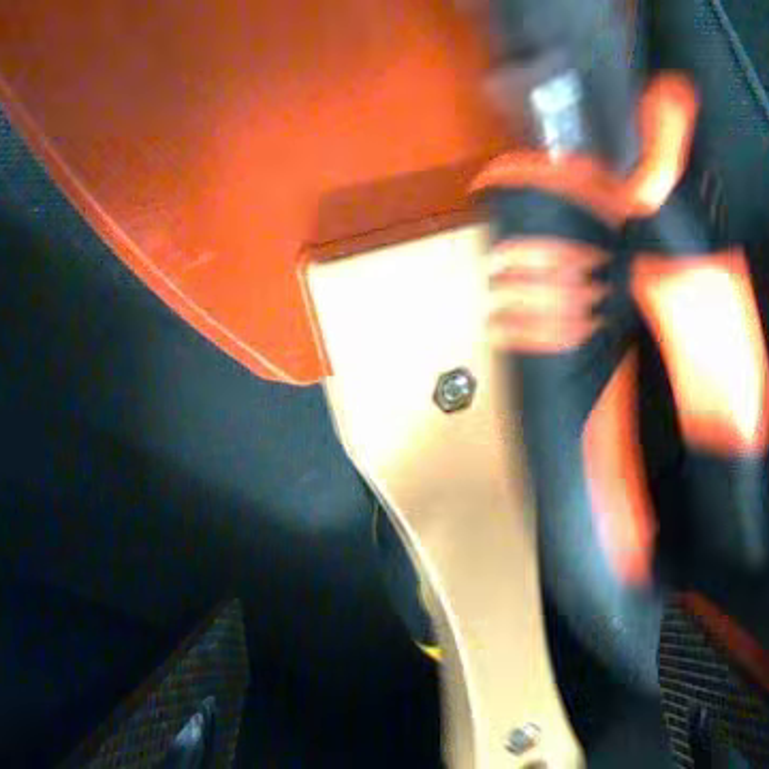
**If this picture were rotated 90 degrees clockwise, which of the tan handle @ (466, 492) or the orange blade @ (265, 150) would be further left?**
the tan handle

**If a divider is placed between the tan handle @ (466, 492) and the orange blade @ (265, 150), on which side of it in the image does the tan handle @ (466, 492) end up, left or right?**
right

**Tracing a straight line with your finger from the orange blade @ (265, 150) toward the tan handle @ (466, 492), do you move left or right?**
right

